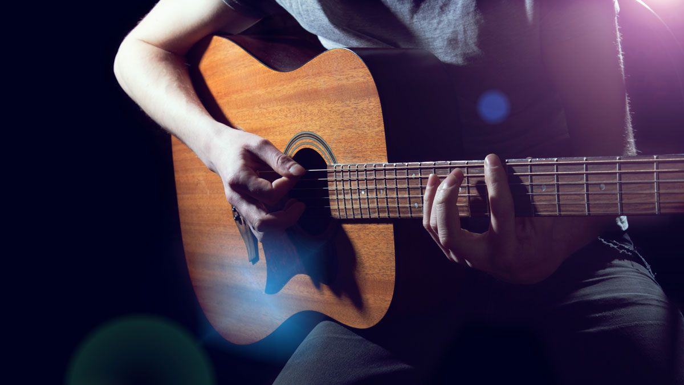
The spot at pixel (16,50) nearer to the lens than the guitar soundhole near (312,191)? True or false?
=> false
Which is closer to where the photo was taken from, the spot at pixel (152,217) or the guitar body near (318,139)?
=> guitar body near (318,139)
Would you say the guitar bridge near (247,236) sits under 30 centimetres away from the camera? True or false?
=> false
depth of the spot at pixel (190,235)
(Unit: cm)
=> 89
